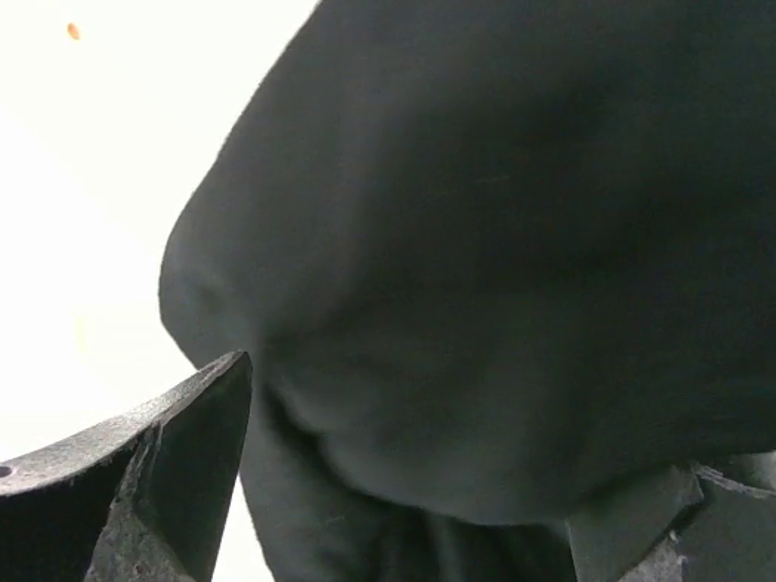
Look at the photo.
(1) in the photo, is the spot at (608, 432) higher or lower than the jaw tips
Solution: Lower.
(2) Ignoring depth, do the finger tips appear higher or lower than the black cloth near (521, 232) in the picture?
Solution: Lower.
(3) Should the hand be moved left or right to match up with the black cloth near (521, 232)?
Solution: Right.
